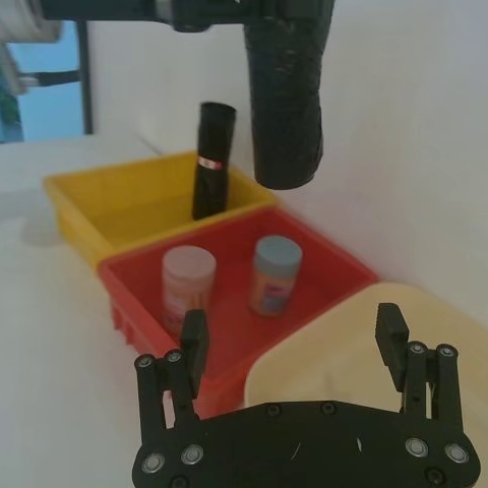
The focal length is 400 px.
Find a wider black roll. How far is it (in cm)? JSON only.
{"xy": [285, 48], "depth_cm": 22.6}
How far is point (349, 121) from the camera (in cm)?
43.7
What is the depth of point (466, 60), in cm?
33.4
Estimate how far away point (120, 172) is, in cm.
53.1
